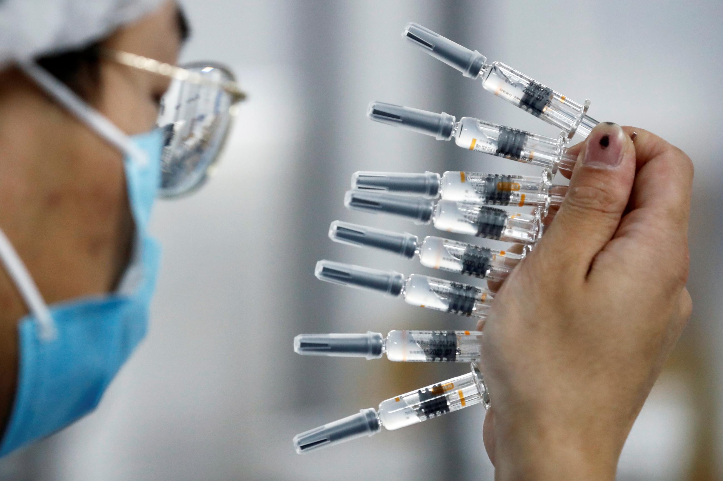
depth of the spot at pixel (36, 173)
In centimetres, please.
The distance between the lens and the spot at pixel (36, 173) is 18.5 cm.
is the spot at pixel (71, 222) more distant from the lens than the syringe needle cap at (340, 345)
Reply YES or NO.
NO
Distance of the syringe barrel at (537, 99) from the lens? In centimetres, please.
From the lens, the syringe barrel at (537, 99) is about 23.8 cm away.
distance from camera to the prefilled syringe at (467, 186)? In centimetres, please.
The z-distance from the camera to the prefilled syringe at (467, 186) is 23.4 cm.
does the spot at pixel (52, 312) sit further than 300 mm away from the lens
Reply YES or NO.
NO
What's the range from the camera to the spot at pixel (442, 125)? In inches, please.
The depth of the spot at pixel (442, 125) is 9.1 in.
